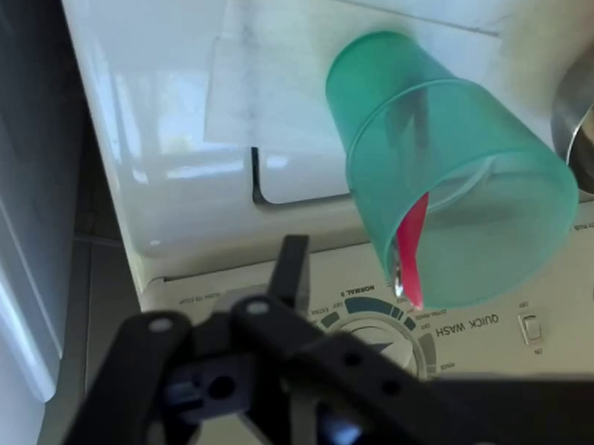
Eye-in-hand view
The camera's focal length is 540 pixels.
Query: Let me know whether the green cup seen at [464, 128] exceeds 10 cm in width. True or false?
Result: False
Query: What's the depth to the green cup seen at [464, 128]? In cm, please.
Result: Around 21.2 cm
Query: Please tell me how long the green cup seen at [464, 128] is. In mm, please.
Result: Around 152 mm
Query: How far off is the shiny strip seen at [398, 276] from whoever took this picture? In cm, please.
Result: Around 20.6 cm
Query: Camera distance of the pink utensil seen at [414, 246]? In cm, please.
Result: Around 21.7 cm
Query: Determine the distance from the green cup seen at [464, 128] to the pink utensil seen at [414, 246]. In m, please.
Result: Around 0.051 m
